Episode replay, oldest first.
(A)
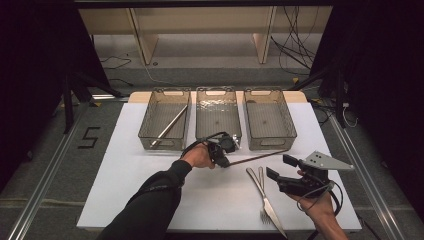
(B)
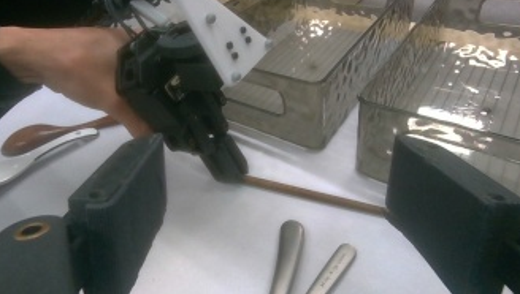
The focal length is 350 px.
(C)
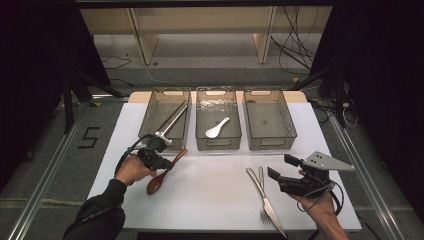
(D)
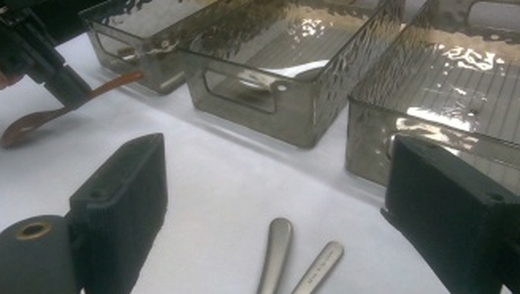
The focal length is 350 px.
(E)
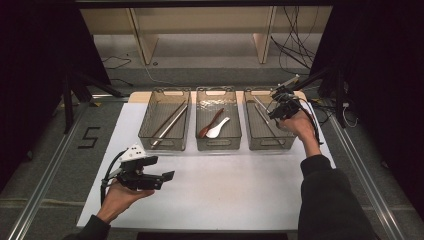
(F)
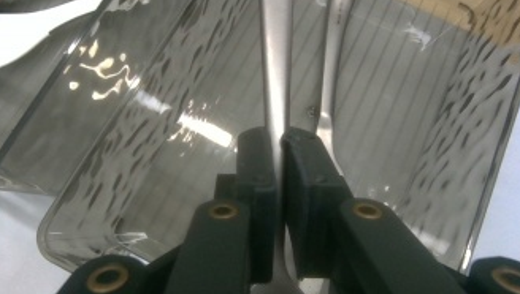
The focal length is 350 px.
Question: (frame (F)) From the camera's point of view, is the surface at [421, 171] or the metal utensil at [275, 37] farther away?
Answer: The surface at [421, 171]

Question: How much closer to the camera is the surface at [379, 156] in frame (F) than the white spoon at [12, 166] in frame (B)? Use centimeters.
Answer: 12.6 centimetres

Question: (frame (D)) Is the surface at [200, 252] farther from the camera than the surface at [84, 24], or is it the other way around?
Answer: The surface at [84, 24]

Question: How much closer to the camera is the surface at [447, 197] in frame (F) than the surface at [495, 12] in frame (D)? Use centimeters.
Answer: 22.6 centimetres

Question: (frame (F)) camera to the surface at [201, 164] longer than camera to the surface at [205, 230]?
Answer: Yes

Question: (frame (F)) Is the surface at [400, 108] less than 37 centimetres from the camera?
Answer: Yes

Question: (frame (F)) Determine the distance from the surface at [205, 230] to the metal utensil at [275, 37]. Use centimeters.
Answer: 4.9 centimetres

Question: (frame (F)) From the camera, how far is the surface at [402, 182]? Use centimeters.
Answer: 22.0 centimetres

